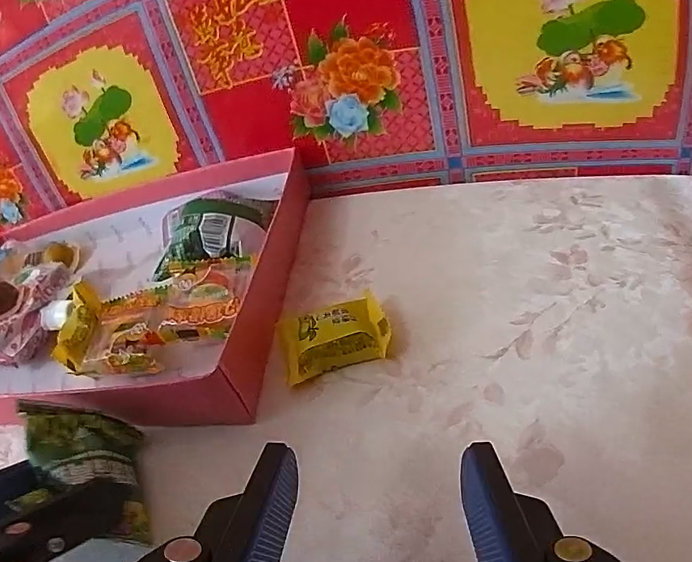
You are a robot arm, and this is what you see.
1. what depth is the point at 124,526 at
Measure in inches. Tell me briefly.
The point at 124,526 sits 5.9 inches from the camera.
2. Which one is closer up, the yellow packet located at 337,336 or the point at 96,151? Answer in a sentence.
Of the yellow packet located at 337,336 and the point at 96,151, nearest the camera position is the yellow packet located at 337,336.
3. How much distance separates the camera from the point at 417,408 in inches? Tell me briefly.
The depth at the point at 417,408 is 6.9 inches.
4. How far back from the lens is the point at 383,299 in inches? Answer in a sentence.
The distance from the camera to the point at 383,299 is 8.8 inches.
